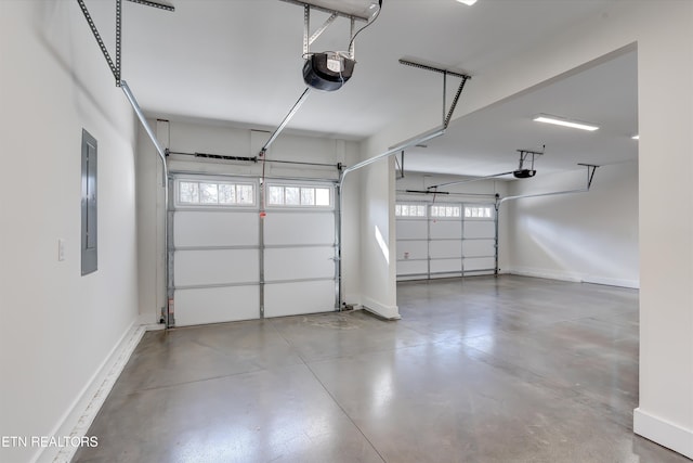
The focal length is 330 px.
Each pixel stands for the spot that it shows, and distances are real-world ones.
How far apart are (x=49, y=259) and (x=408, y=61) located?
2973 mm

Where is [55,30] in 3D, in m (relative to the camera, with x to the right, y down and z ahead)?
(-1.67, -1.15, 1.91)

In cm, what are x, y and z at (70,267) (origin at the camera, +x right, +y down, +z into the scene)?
(-175, 23, 211)

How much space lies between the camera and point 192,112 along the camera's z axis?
423 cm

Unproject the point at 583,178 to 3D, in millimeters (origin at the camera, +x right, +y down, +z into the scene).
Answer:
(5806, -1302, 8156)

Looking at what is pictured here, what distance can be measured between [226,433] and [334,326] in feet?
8.25

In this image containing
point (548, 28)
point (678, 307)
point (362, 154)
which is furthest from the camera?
point (362, 154)

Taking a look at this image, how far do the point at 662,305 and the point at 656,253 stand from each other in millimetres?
306

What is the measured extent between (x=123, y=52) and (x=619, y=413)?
15.6 ft

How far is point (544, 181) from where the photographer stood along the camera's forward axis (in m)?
9.05

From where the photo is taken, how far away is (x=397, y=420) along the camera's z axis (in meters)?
2.30

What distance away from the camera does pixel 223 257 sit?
16.0ft

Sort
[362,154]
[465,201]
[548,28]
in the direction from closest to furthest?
[548,28] < [362,154] < [465,201]

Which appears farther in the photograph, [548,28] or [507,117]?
[507,117]

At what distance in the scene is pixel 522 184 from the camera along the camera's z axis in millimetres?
9656

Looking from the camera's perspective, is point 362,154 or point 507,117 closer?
point 507,117

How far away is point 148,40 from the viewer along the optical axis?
2639 mm

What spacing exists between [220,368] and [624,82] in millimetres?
4818

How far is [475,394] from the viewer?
8.75ft

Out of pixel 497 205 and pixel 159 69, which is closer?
pixel 159 69

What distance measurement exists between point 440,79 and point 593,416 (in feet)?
10.2

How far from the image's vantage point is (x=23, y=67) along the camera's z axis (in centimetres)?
155

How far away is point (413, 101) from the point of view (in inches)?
154
